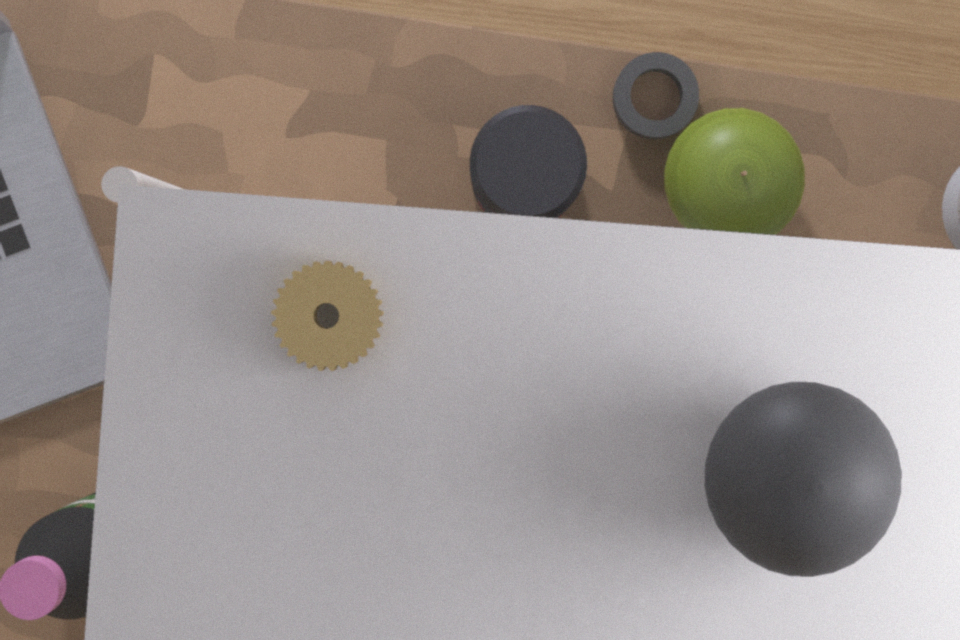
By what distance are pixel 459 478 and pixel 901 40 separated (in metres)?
1.54

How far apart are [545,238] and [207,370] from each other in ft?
0.43

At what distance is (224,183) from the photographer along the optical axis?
1.21 meters

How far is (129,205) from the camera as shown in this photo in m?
0.70

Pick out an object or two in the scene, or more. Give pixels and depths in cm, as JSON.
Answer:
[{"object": "ball", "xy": [803, 479], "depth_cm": 63.7}, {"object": "can", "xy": [527, 163], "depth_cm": 109.1}]

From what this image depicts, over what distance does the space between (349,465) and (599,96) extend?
21.88 inches

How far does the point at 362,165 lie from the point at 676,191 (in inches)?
7.80

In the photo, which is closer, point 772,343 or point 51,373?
point 772,343

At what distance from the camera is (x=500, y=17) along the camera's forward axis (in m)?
2.13

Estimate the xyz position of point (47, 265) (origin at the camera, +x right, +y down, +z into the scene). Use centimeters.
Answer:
(-26.5, -3.3, 120.3)

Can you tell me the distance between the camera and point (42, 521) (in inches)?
42.22

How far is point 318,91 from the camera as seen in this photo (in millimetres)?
1213

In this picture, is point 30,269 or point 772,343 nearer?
point 772,343

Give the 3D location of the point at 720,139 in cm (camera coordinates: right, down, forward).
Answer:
(14.0, -10.5, 114.1)

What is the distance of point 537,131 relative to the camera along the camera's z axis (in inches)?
42.94

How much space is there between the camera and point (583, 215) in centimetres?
121.3

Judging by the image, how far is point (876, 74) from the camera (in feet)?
6.98
